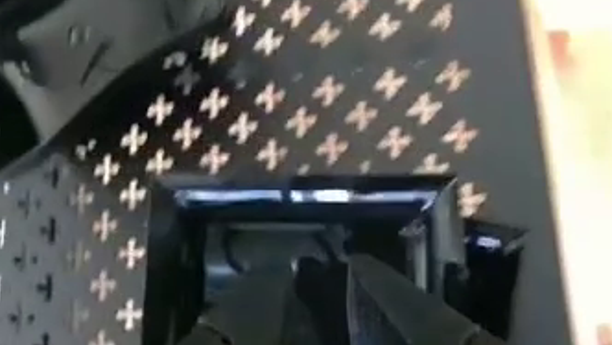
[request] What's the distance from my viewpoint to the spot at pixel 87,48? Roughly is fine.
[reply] 17 centimeters
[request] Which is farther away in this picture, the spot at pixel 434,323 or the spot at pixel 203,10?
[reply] the spot at pixel 203,10
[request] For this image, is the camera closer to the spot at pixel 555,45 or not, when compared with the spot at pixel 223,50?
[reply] nope
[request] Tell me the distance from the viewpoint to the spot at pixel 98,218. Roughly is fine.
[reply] 16 centimeters
